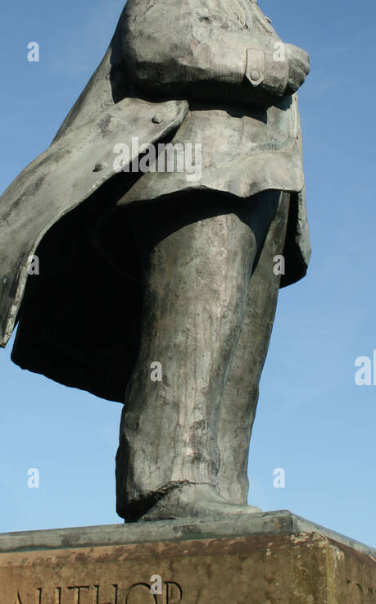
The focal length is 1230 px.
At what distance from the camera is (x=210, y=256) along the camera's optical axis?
5515mm

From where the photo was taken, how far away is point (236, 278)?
558cm

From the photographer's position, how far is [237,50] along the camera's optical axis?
557cm

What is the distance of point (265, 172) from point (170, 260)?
1.93 ft

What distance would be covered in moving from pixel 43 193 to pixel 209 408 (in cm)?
125

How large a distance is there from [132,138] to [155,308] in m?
0.78

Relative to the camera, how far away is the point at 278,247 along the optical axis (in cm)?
616

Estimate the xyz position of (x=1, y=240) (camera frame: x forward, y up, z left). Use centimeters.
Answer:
(564, 28, 86)

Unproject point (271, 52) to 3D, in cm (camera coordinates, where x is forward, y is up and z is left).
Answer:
(564, 116, -39)

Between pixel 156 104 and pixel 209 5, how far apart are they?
0.57m

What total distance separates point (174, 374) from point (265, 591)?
1.12m

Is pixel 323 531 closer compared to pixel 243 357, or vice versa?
pixel 323 531

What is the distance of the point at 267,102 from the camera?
18.9 feet

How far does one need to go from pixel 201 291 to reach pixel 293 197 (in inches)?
36.8

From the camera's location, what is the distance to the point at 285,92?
18.9 feet

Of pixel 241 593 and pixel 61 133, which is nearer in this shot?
pixel 241 593

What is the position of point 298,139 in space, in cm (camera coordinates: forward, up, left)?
(604, 80, -55)

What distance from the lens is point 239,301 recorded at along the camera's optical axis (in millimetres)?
5590

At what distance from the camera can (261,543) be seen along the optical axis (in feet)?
15.6

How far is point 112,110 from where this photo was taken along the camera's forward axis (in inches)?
227

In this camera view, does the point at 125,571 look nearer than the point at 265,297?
Yes
